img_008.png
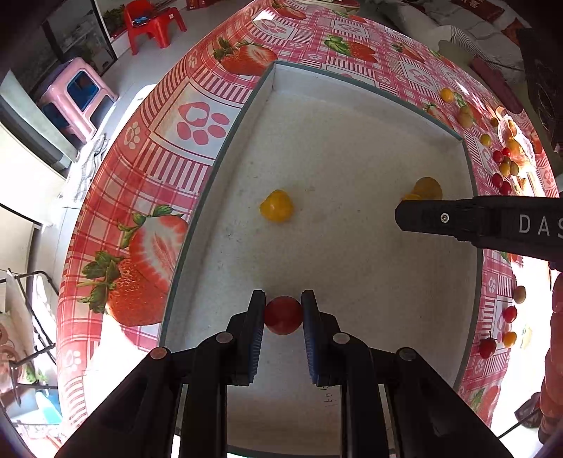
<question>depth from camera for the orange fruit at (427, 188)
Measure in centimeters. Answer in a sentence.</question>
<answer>Measured from the camera, the orange fruit at (427, 188) is 14.2 centimetres away.</answer>
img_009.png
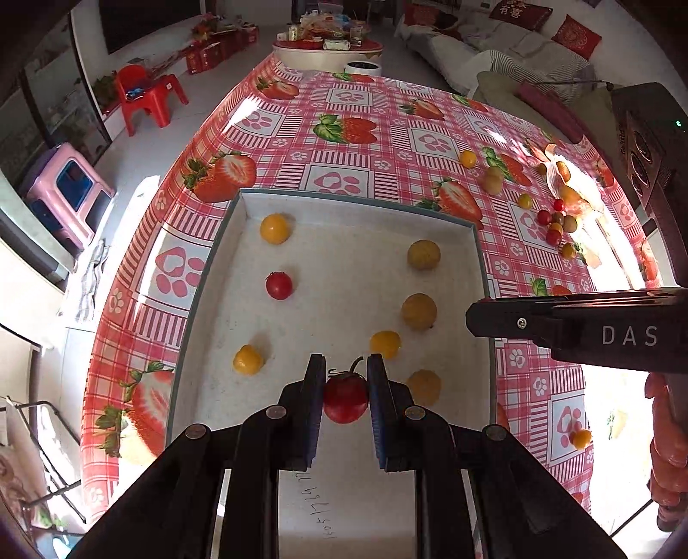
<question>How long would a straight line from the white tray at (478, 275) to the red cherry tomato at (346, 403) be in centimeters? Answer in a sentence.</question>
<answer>The vector from the white tray at (478, 275) to the red cherry tomato at (346, 403) has a length of 14.9 centimetres.</answer>
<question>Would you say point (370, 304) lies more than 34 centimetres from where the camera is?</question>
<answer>No</answer>
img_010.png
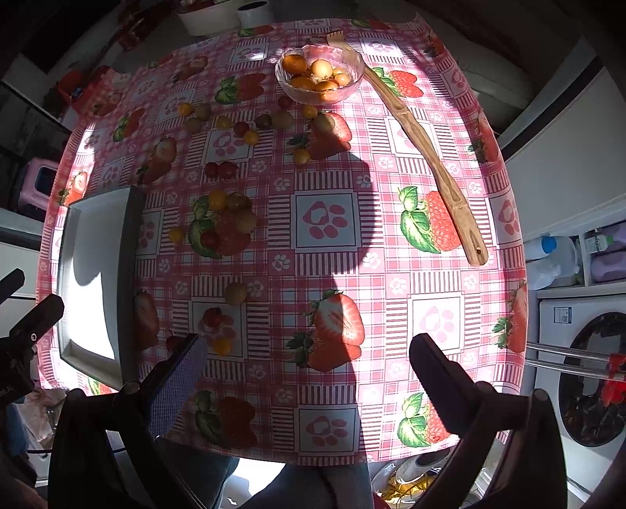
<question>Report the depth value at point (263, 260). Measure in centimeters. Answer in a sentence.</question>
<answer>Looking through the camera, point (263, 260) is about 26.3 centimetres away.</answer>
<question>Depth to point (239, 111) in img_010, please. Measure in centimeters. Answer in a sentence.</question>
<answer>The distance from the camera to point (239, 111) in img_010 comes out to 29.5 centimetres.</answer>
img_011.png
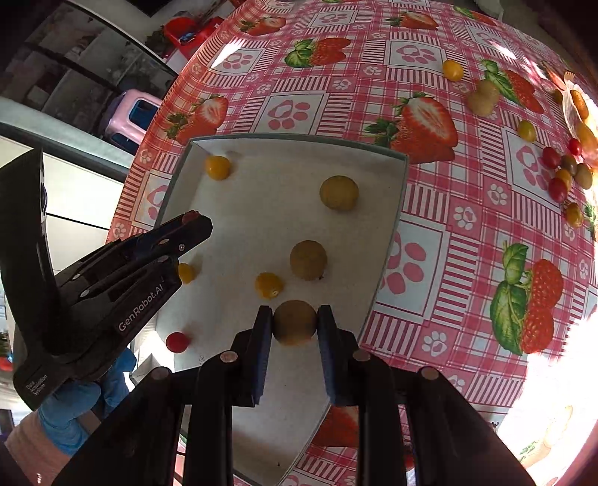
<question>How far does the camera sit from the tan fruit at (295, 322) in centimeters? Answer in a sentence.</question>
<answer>The distance between the lens and the tan fruit at (295, 322) is 11.0 centimetres.</answer>
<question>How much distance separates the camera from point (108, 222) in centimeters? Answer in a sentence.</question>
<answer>Looking through the camera, point (108, 222) is about 100.9 centimetres away.</answer>
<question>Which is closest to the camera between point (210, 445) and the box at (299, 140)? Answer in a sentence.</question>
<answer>In this photo, of point (210, 445) and the box at (299, 140), the one closer to the camera is point (210, 445).</answer>
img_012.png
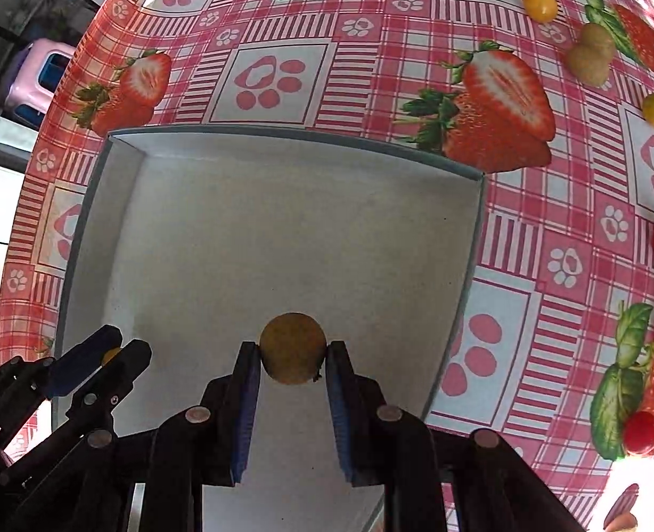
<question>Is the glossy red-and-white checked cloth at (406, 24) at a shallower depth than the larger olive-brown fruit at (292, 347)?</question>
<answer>No</answer>
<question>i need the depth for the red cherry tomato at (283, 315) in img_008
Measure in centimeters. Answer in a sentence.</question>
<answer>The red cherry tomato at (283, 315) in img_008 has a depth from the camera of 11.1 centimetres.</answer>
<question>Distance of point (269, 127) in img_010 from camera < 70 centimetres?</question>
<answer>Yes</answer>
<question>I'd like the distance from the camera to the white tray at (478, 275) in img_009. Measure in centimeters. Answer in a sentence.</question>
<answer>From the lens, the white tray at (478, 275) in img_009 is about 19.4 centimetres away.</answer>
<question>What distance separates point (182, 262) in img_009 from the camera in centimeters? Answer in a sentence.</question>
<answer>The distance between the lens and point (182, 262) in img_009 is 19.6 centimetres.</answer>
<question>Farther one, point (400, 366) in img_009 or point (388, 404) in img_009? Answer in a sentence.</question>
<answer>Looking at point (400, 366) in img_009 and point (388, 404) in img_009, the one further back is point (400, 366) in img_009.</answer>
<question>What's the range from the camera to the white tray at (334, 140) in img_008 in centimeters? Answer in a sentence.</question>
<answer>The image puts the white tray at (334, 140) in img_008 at a depth of 16.6 centimetres.</answer>
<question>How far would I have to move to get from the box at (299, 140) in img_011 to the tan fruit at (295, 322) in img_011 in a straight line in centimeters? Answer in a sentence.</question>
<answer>Going straight from the box at (299, 140) in img_011 to the tan fruit at (295, 322) in img_011 covers 12.8 centimetres.</answer>
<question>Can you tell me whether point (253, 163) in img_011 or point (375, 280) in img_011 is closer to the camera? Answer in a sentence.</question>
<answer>Point (253, 163) in img_011 and point (375, 280) in img_011 differ in depth, and the closer of them is point (375, 280) in img_011.</answer>
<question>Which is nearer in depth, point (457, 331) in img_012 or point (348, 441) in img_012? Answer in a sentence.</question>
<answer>Out of point (457, 331) in img_012 and point (348, 441) in img_012, closest to the camera is point (348, 441) in img_012.</answer>
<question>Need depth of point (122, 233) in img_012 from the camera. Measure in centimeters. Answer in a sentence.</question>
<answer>The image puts point (122, 233) in img_012 at a depth of 18.7 centimetres.</answer>
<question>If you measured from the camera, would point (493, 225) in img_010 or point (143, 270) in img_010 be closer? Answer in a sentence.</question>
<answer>Between point (493, 225) in img_010 and point (143, 270) in img_010, the one more in the foreground is point (493, 225) in img_010.</answer>
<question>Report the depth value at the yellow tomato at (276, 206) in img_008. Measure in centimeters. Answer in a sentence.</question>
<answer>The distance between the lens and the yellow tomato at (276, 206) in img_008 is 13.0 centimetres.</answer>
